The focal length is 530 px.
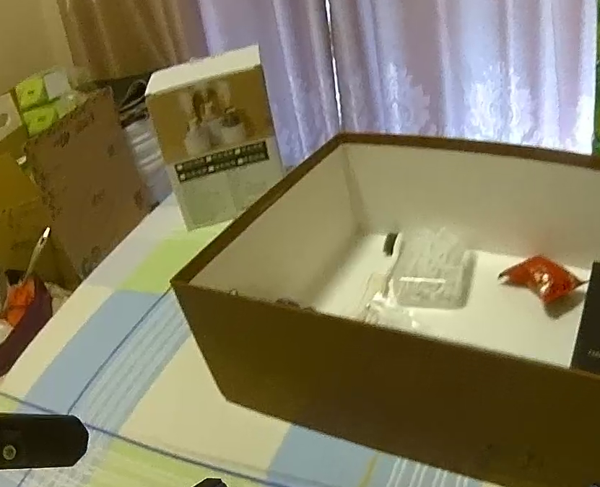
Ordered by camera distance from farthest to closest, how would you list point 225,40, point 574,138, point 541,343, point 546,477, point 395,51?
point 225,40
point 395,51
point 574,138
point 541,343
point 546,477

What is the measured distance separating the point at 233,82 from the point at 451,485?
1.493ft

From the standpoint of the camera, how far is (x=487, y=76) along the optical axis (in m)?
1.34

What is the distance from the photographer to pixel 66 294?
3.908 feet

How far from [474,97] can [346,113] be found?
1.171 ft

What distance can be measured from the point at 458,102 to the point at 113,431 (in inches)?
50.77

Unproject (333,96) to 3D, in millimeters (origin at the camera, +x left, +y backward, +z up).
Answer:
(-81, -1506, 421)

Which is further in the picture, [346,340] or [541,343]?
[541,343]

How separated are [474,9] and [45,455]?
1394 millimetres

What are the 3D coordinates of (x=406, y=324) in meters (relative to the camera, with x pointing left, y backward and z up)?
(-0.087, -0.435, -0.066)

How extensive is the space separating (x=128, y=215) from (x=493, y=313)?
4.002 ft

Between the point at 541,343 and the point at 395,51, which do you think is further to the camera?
the point at 395,51

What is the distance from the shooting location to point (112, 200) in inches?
54.79

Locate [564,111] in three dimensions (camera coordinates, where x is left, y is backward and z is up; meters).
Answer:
(-0.669, -1.277, 0.376)

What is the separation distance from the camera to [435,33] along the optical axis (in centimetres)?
135.9

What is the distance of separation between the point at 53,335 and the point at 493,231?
18.59 inches

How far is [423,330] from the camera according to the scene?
0.43m

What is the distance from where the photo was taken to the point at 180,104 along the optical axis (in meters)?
0.58

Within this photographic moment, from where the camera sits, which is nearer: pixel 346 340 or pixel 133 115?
pixel 346 340

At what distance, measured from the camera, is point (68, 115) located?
1.22 meters

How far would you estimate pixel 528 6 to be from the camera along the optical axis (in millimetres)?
1185

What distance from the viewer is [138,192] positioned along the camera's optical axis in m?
1.51

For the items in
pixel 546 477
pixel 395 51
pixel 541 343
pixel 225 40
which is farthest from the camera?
pixel 225 40
